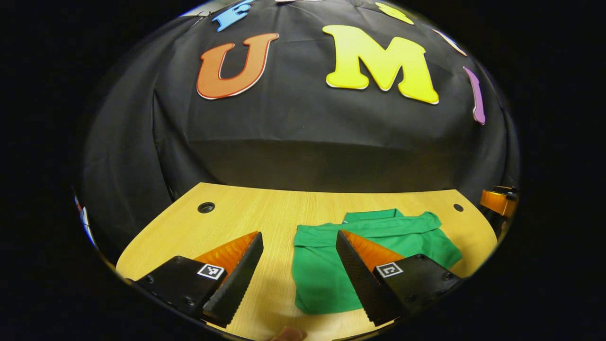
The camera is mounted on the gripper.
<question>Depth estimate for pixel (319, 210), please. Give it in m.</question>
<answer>0.365</answer>
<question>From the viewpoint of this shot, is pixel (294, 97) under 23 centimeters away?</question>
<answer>no</answer>
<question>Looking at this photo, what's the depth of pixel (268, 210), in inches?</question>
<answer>14.1</answer>
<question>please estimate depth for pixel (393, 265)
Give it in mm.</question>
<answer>66</answer>
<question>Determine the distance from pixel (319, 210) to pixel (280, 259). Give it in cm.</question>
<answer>17.8</answer>
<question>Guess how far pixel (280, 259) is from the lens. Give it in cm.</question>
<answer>21.9</answer>
